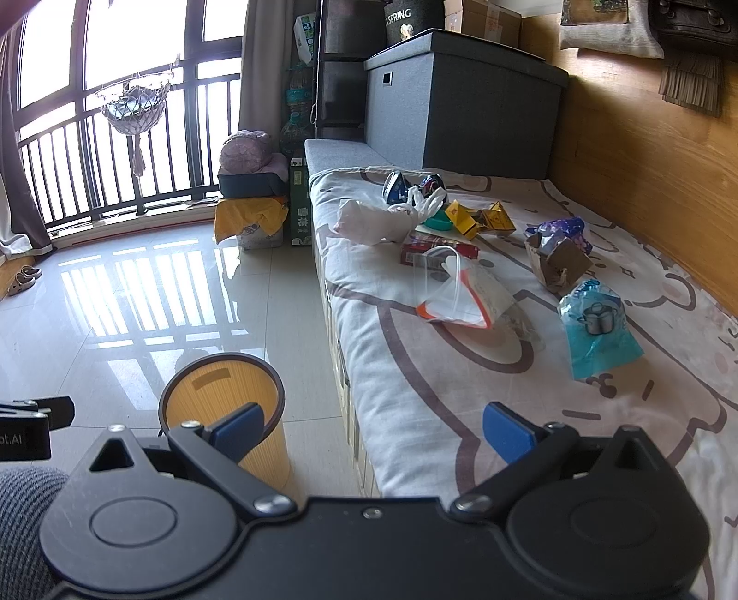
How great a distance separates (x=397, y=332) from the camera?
10.93 inches

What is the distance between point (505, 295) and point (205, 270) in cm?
144.3

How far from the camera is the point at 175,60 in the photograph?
1307 mm

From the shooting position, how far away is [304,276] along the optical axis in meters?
1.408

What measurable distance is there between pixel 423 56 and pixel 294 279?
998mm

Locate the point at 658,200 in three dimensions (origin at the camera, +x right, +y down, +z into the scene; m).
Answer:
(0.539, -0.230, 0.460)

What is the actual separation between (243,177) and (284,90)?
62.5 cm

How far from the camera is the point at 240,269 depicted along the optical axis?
1.436m

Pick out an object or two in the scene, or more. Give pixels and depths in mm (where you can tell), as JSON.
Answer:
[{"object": "crushed can", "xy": [396, 187], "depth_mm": 520}, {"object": "torn cardboard box", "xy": [556, 261], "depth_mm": 352}, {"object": "grey storage box", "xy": [461, 102], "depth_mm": 607}, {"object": "clear zip bag", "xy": [455, 295]}, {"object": "wooden wall", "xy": [646, 185], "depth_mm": 479}, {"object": "white plastic bag", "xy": [378, 217], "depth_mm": 381}]

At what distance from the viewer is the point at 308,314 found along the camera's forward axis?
1.195 m

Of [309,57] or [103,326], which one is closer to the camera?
[103,326]

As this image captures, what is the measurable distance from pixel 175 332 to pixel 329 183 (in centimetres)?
83.5

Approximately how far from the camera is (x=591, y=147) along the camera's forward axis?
0.595 m

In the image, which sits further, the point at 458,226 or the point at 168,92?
the point at 168,92

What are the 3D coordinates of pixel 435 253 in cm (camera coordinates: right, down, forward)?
(5.5, -6.2, 31.3)

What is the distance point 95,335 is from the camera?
1.006 meters

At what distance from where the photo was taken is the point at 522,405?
22.8 cm

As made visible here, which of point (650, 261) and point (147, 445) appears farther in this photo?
point (650, 261)
